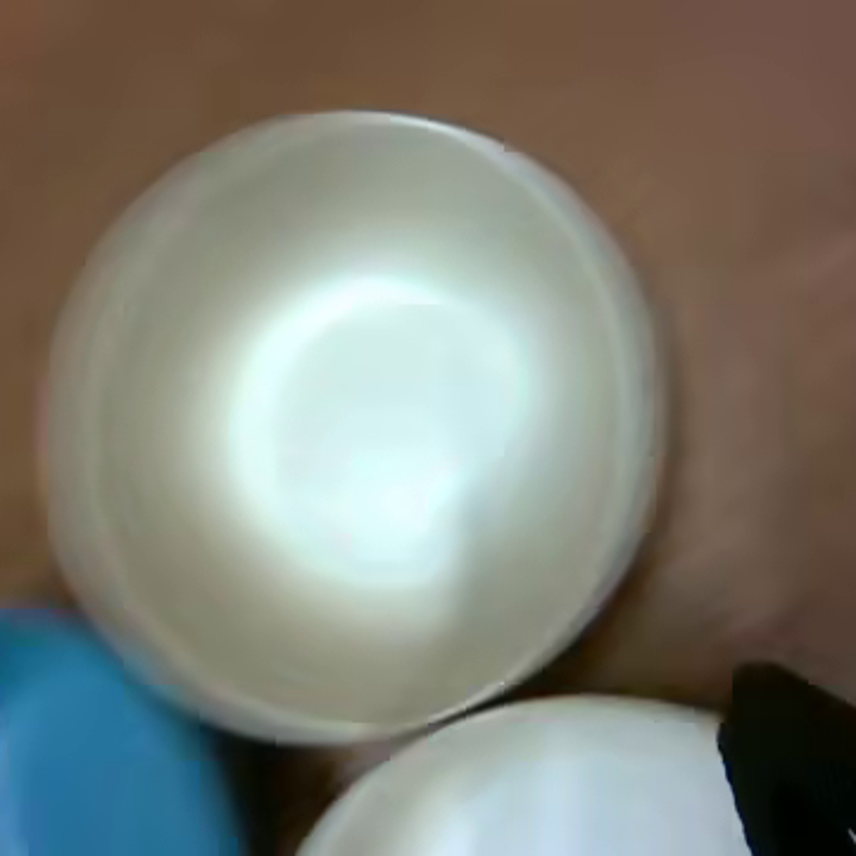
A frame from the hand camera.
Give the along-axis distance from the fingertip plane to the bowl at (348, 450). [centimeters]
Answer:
17.2 centimeters
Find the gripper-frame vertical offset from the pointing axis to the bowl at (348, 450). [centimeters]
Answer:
5.0 centimeters down
